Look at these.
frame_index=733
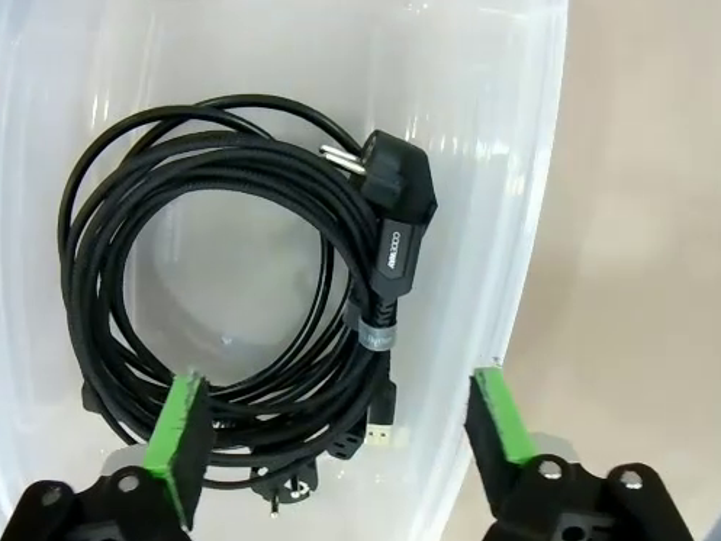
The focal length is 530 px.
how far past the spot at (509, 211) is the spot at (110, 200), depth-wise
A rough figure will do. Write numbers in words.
three centimetres

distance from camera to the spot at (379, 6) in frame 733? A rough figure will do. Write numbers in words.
twenty-four centimetres

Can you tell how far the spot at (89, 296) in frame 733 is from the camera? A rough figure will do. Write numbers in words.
twenty-one centimetres

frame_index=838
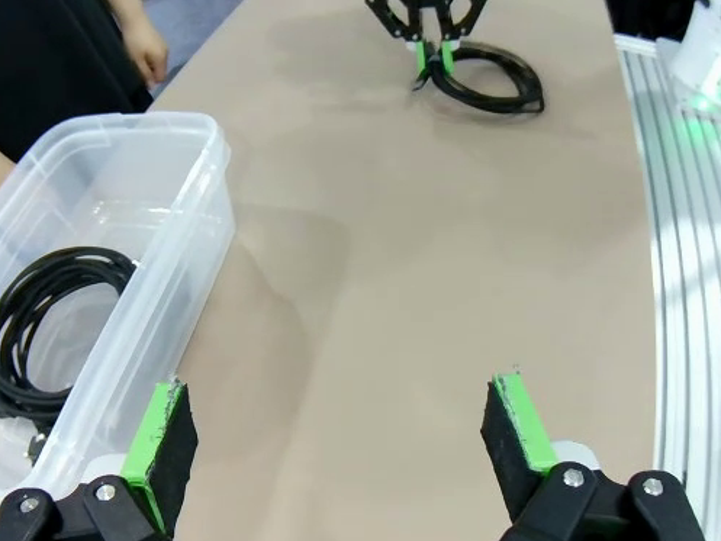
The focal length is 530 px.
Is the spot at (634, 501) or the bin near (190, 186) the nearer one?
the spot at (634, 501)

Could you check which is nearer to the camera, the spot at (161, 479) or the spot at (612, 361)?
the spot at (161, 479)

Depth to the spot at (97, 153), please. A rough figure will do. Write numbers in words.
forty-six centimetres

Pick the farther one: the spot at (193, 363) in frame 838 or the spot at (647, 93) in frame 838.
the spot at (647, 93) in frame 838

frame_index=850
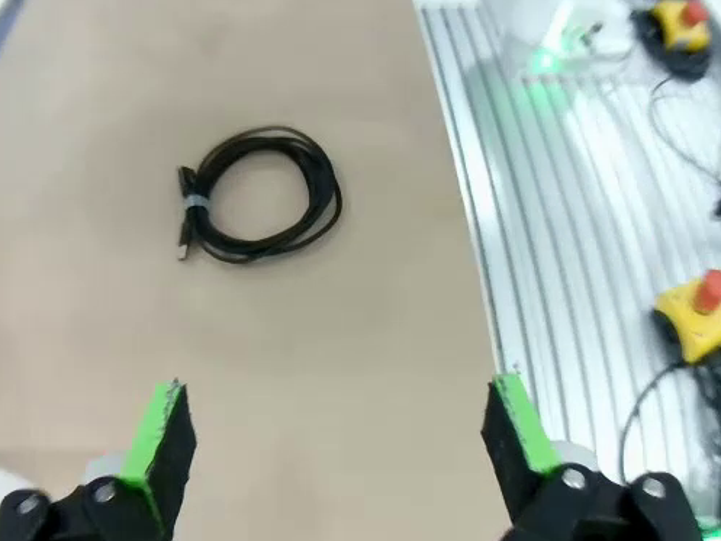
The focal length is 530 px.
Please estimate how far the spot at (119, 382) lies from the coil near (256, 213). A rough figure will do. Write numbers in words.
nineteen centimetres

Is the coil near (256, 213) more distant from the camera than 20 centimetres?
yep

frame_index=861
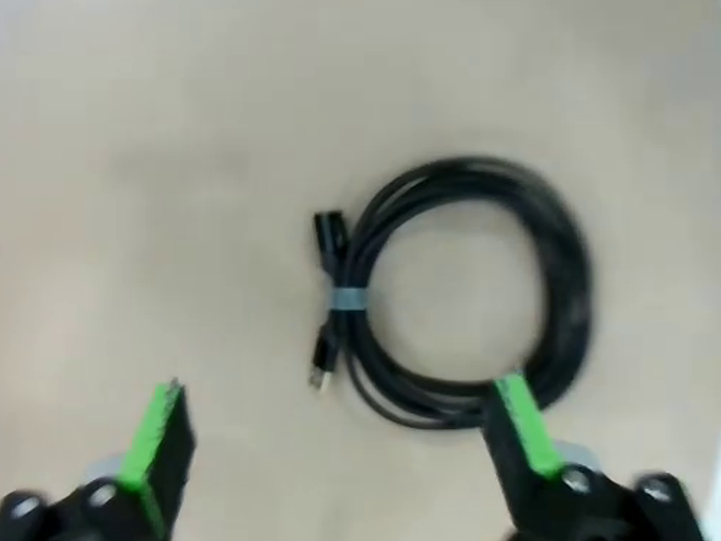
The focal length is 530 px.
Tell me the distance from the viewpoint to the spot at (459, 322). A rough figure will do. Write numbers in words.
twenty-seven centimetres

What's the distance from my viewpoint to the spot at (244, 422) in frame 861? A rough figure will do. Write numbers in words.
twenty-eight centimetres

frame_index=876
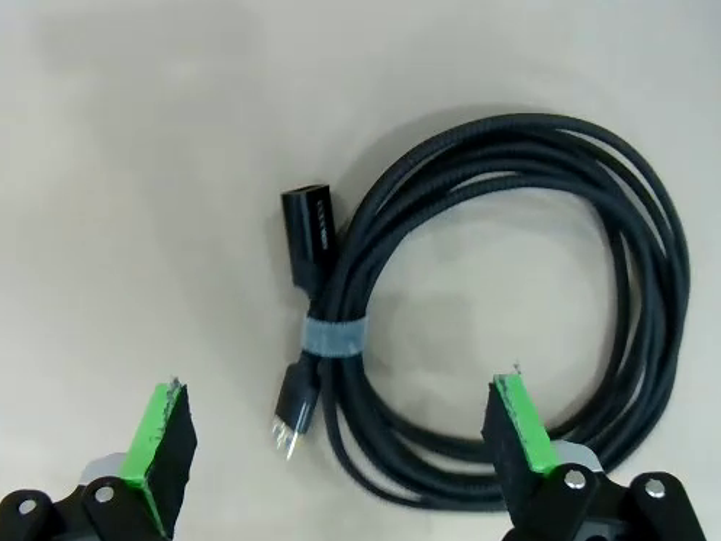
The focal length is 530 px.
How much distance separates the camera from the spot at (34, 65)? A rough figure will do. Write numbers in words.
sixteen centimetres

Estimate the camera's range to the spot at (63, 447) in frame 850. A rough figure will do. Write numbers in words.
thirty-eight centimetres

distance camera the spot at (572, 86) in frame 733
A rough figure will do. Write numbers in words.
twenty-seven centimetres

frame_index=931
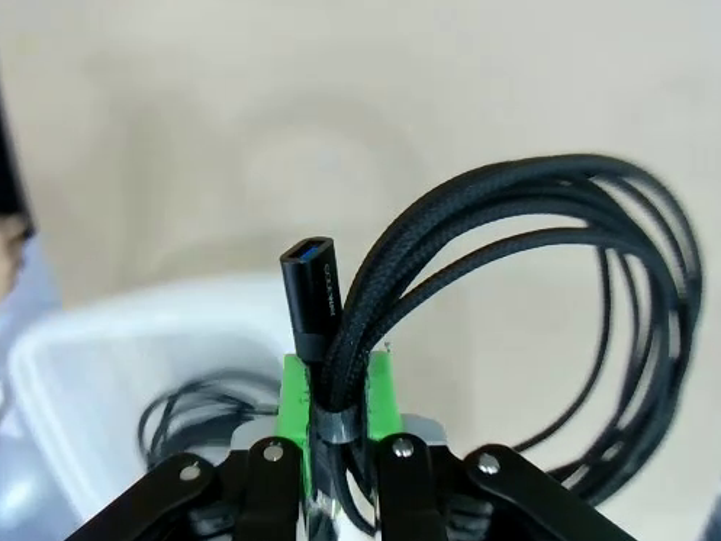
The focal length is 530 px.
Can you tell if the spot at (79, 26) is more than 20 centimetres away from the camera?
yep

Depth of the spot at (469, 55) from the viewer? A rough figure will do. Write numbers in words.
thirty-one centimetres

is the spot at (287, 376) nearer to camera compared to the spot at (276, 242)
yep

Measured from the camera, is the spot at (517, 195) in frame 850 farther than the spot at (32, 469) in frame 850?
yep

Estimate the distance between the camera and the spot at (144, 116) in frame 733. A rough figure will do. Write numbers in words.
twenty-three centimetres

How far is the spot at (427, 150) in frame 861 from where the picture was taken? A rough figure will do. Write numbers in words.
twenty-eight centimetres

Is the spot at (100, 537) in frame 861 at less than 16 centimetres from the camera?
yep

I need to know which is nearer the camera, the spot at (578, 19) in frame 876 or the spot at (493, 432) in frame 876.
the spot at (493, 432) in frame 876

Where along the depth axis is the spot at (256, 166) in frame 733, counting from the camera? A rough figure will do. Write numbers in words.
twenty-two centimetres

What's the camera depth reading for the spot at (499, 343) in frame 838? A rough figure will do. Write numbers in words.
thirty-nine centimetres

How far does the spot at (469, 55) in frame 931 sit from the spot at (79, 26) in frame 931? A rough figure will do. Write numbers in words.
twenty-eight centimetres

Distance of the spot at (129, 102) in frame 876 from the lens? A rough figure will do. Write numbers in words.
seventeen centimetres

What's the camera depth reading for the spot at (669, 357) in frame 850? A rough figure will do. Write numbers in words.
fifty-three centimetres

